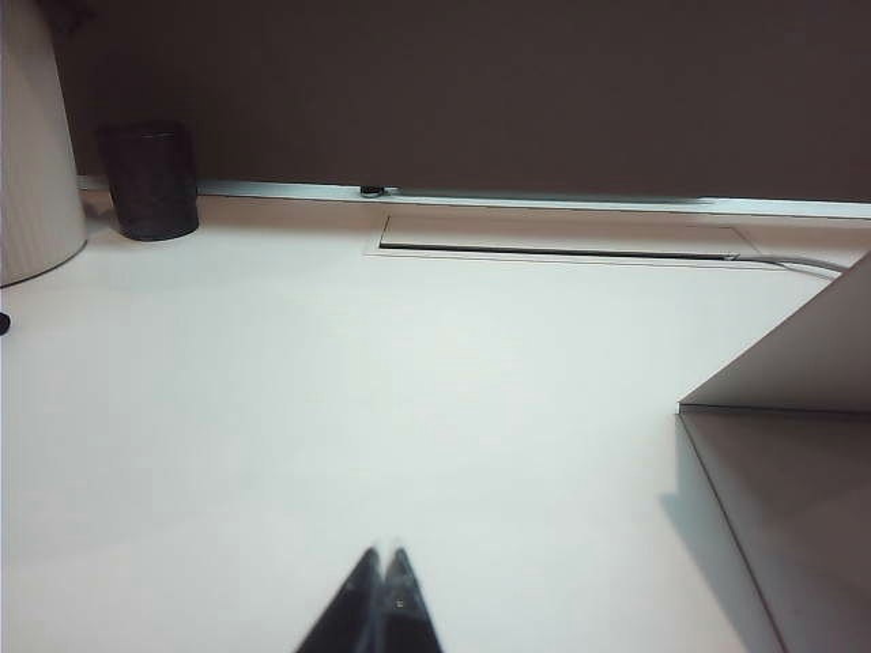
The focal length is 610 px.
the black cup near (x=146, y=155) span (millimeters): 107
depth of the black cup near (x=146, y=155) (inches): 21.5
